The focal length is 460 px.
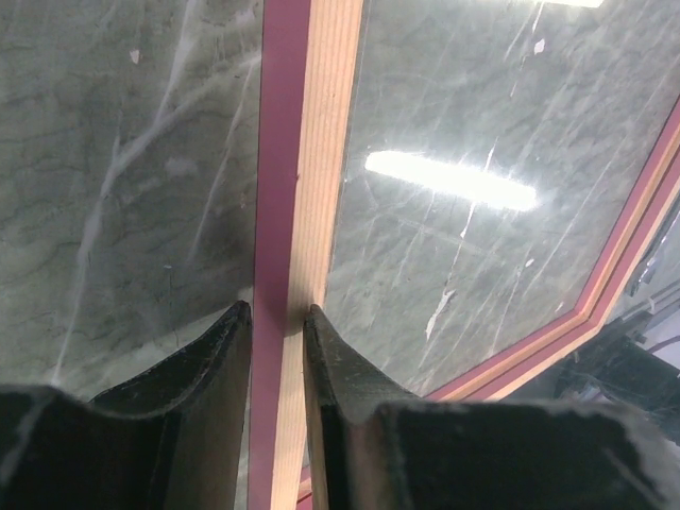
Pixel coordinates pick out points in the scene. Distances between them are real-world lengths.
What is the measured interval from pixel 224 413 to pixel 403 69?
0.395 ft

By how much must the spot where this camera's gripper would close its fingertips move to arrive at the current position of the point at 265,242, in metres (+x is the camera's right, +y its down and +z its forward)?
(-0.003, -0.022, -0.005)

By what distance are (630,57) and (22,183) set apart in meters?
0.283

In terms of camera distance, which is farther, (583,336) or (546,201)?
(583,336)

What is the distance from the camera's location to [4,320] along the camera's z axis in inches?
4.21

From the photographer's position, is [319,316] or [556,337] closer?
[319,316]

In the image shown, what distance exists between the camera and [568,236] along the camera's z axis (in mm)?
321

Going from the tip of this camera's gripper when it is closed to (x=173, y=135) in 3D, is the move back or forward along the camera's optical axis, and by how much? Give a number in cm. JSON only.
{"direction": "back", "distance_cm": 3.4}

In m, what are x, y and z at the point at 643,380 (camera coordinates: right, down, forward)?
(0.317, 0.133, 0.510)

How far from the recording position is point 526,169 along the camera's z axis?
239mm

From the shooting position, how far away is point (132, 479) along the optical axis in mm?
50

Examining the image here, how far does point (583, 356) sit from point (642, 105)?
293 mm

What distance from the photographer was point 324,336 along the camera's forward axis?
11.0cm

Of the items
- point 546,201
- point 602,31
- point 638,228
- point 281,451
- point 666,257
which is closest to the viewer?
point 281,451

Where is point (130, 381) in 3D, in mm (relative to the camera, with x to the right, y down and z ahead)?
(-38, 23, 80)

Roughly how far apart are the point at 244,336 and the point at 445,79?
115 mm

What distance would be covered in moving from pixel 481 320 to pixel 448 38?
0.609 ft

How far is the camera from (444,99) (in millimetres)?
174

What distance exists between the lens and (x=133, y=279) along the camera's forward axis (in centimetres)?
12.5

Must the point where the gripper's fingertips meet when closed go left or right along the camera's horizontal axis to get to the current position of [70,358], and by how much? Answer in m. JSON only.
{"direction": "left", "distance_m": 0.057}

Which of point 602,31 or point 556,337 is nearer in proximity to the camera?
point 602,31

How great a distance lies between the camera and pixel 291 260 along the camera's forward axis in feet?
0.453

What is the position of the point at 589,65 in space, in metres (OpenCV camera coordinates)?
(0.117, -0.090, 0.228)

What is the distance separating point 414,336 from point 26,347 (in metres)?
0.186

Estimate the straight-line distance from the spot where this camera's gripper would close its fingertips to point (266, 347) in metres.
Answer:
0.020

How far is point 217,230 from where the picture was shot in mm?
136

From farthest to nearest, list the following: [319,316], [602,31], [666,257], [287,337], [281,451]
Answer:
[666,257], [602,31], [281,451], [287,337], [319,316]
